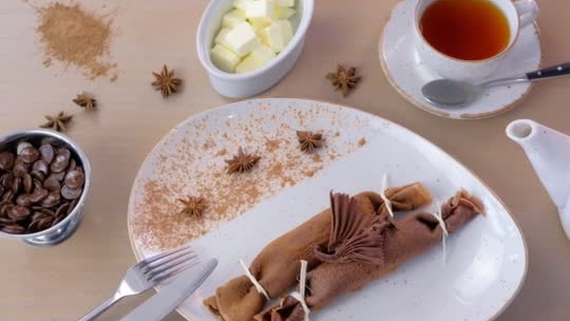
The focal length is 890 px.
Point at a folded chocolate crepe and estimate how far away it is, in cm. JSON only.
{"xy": [362, 256], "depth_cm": 61.0}
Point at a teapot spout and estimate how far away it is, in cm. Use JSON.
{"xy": [547, 155], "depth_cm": 59.9}
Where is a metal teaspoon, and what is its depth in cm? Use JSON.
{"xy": [470, 91], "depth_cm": 67.4}
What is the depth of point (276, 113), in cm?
67.6
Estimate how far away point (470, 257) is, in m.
0.63
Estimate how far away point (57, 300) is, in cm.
63.8
